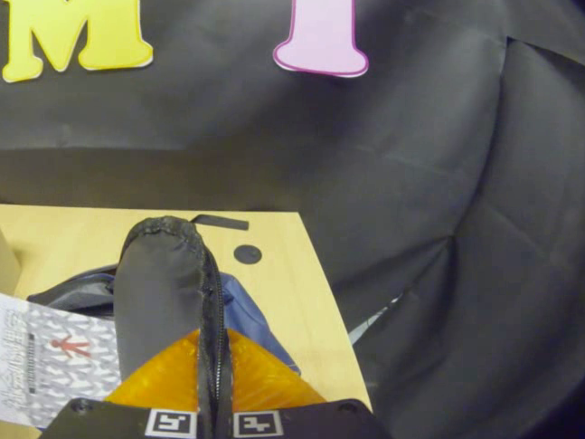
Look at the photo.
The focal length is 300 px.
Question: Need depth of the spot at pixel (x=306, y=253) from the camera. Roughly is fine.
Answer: 0.61 meters

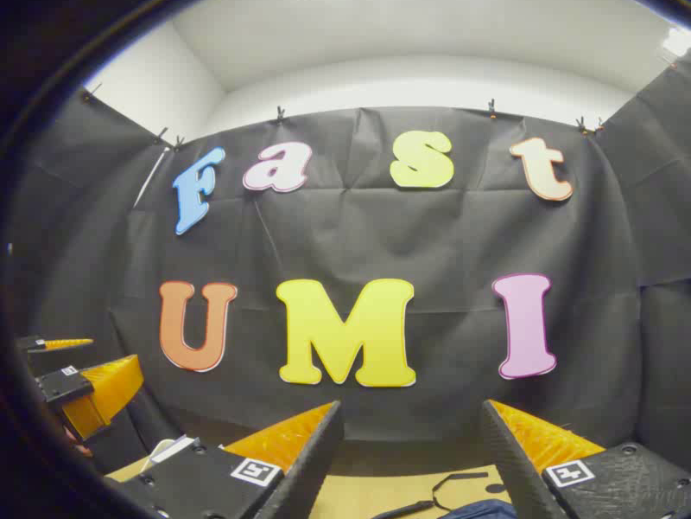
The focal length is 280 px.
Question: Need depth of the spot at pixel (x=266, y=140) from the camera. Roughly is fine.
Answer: 0.95 meters

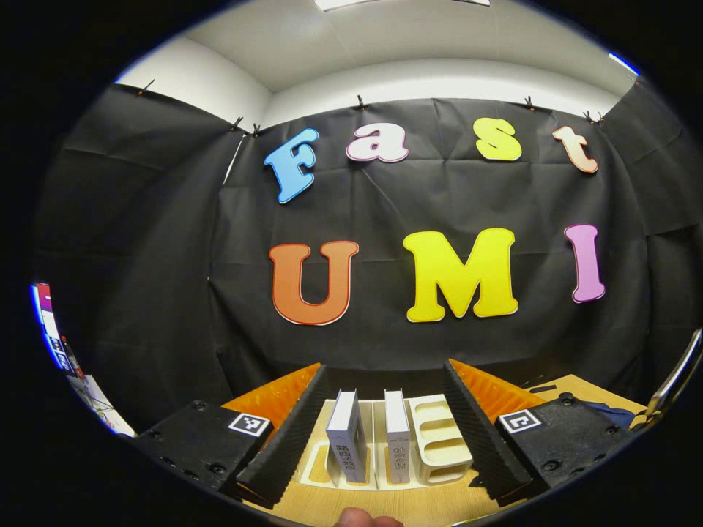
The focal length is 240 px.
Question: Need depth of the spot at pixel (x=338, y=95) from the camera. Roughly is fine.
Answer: 0.91 meters

